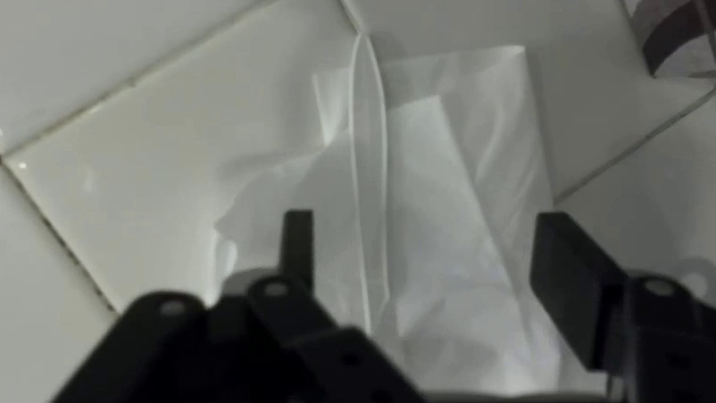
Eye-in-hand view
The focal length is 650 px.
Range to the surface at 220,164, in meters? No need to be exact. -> Approximately 0.20m
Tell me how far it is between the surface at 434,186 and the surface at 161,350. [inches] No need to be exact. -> Approximately 5in
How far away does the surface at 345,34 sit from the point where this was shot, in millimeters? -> Approximately 205mm
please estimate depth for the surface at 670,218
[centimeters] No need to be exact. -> Approximately 26cm
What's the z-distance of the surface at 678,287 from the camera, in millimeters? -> Approximately 131mm
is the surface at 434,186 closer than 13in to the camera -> Yes
